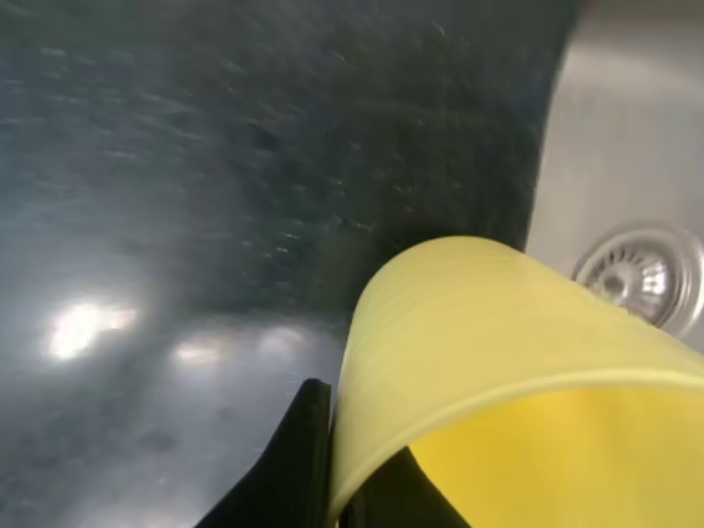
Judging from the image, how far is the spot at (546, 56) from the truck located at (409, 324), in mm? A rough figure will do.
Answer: Not in this picture
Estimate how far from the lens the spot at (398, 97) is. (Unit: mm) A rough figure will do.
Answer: 151 mm
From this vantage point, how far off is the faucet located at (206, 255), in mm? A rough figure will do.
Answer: Faucet not visible
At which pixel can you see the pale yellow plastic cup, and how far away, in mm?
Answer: (543, 382), 67 mm
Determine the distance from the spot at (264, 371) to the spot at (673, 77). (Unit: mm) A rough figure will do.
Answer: 169 mm
